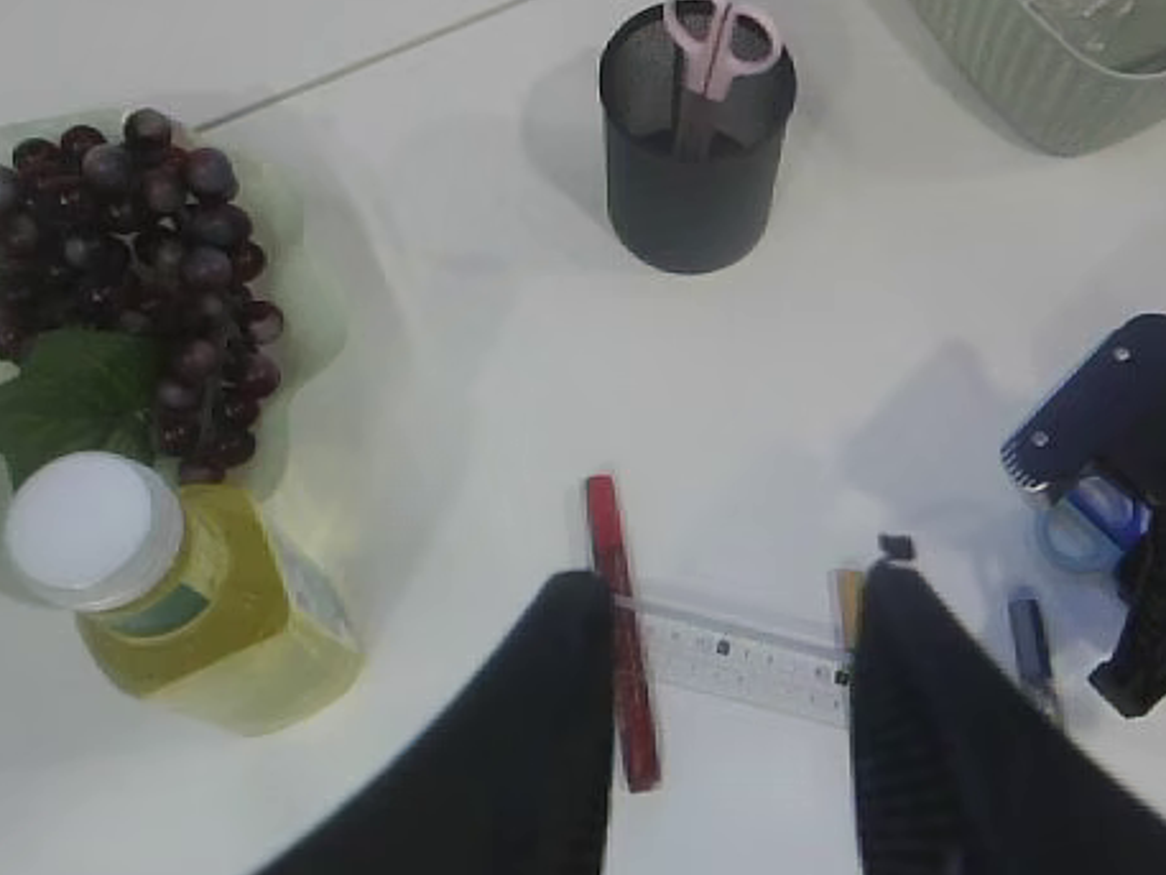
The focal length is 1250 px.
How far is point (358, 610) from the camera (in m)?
0.530
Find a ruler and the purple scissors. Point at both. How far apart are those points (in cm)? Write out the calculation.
Ruler: at (725, 659), depth ≈ 52.6 cm
Purple scissors: at (715, 67), depth ≈ 54.7 cm
Gap across the image ≈ 25.2 cm
Depth gap = 54.7 - 52.6 = 2.1 cm
Distance = √(gap across the image² + depth gap²) = √(25.2² + 2.1²) = 25.3 cm
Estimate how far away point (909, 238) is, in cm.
61.7
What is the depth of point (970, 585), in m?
0.547
